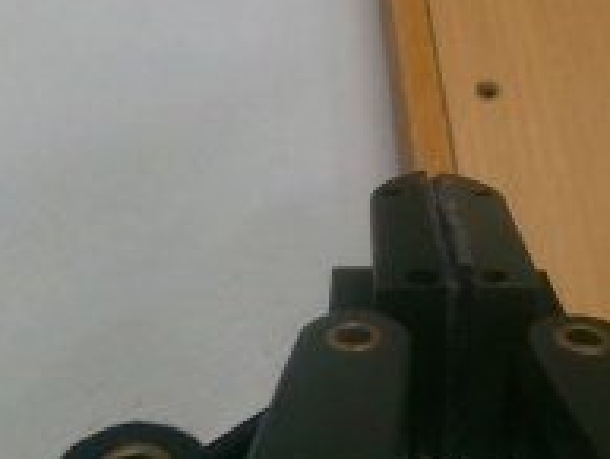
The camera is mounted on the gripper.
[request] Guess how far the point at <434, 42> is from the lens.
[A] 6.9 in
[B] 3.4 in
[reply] A
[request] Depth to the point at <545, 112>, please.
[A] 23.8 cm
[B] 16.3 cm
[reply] B
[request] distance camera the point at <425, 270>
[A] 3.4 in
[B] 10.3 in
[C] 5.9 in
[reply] A
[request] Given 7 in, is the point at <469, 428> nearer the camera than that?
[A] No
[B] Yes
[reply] B
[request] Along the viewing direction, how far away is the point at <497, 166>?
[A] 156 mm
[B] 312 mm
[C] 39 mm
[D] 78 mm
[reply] A
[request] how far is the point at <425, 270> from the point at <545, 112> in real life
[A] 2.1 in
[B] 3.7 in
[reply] B
